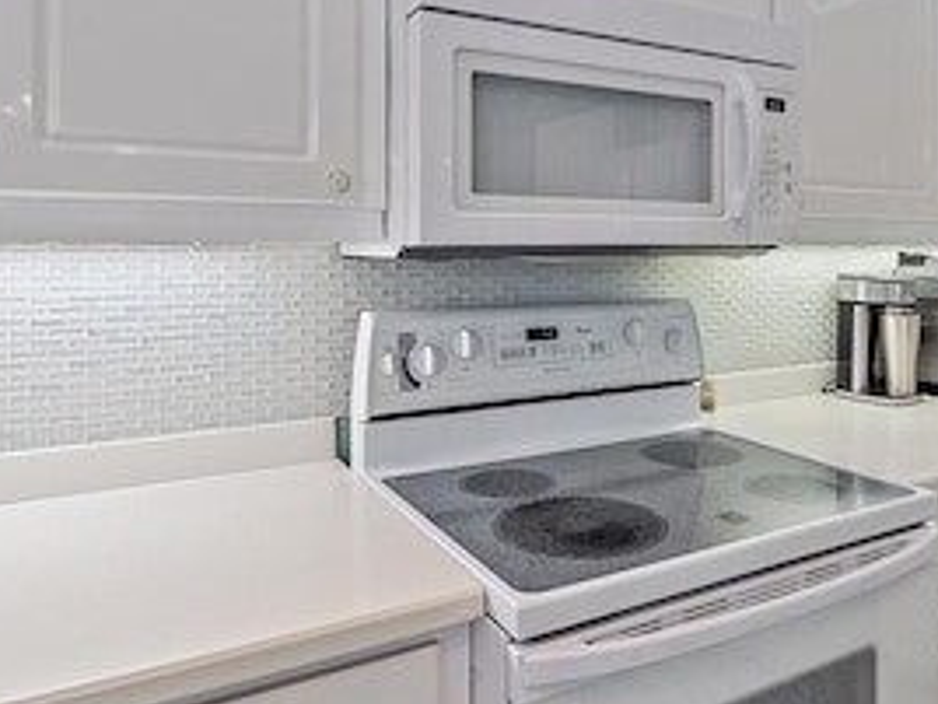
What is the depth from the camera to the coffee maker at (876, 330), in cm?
210.7
